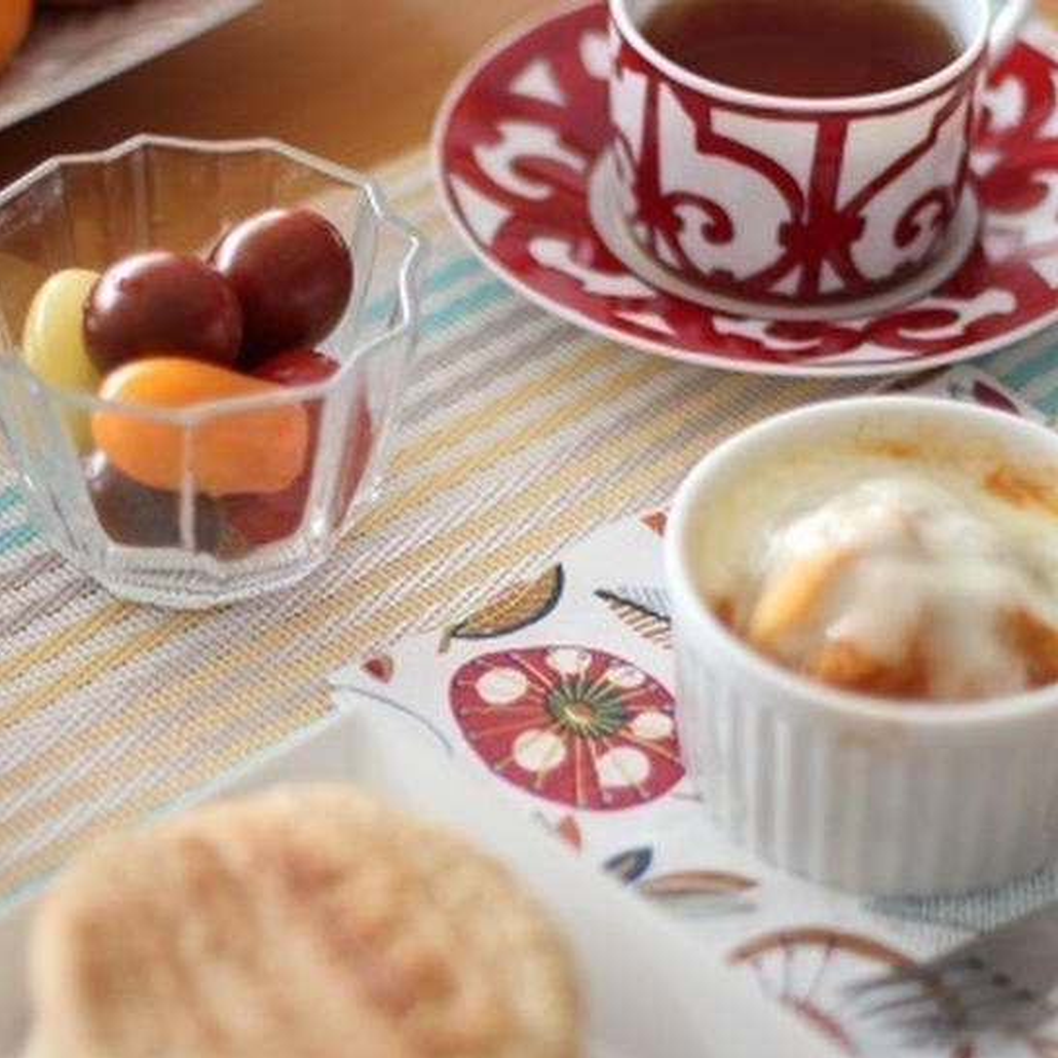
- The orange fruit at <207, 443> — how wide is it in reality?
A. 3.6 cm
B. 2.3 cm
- B.
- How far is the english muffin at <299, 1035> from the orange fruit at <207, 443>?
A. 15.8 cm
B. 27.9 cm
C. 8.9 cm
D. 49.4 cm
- A.
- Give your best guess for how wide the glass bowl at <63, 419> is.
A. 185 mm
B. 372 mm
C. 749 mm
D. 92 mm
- D.
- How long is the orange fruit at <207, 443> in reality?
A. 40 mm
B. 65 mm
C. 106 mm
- A.
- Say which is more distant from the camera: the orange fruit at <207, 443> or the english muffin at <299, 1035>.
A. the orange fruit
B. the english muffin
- A.
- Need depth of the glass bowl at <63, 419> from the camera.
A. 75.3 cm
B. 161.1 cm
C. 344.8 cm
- A.
